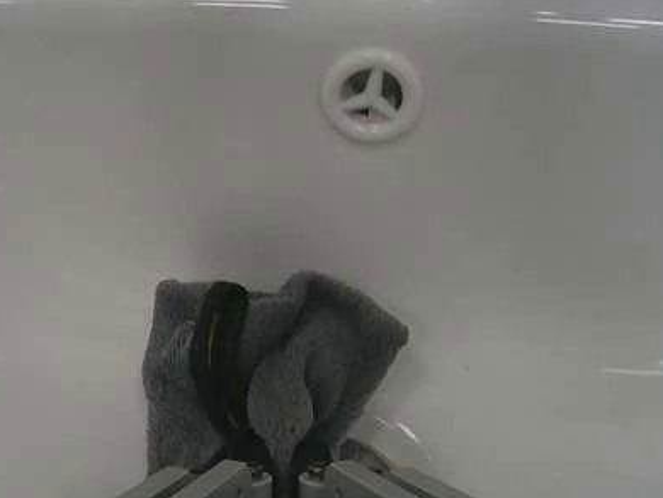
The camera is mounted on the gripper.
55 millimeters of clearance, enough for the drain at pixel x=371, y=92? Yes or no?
yes

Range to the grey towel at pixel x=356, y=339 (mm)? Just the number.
194

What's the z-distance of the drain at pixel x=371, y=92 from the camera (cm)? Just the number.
17.9

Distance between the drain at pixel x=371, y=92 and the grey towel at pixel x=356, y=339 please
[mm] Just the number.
70

